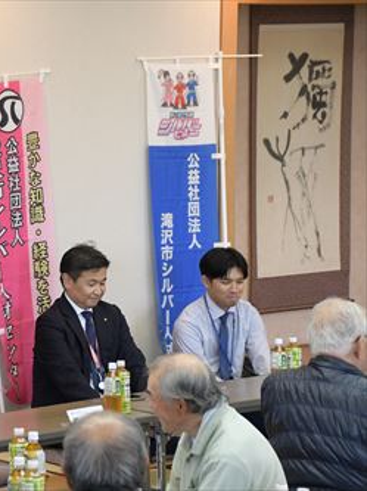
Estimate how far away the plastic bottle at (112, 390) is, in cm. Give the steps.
Edges: (109, 363), (117, 412)
Physical span ≈ 19.0 cm
Span in pixels = √((117 - 109)² + (412 - 363)²) = 50 px
Focal length ≈ 1890 px
Depth = focal length · physical span / span in pixels = 1890 · 19.0 / 50 = 718.2 cm
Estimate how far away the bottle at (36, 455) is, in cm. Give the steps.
Edges: (30, 430), (43, 474)
Physical span ≈ 14.1 cm
Span in pixels = √((43 - 30)² + (474 - 430)²) = 46 px
Depth = focal length · physical span / span in pixels = 1890 · 14.1 / 46 = 579.3 cm
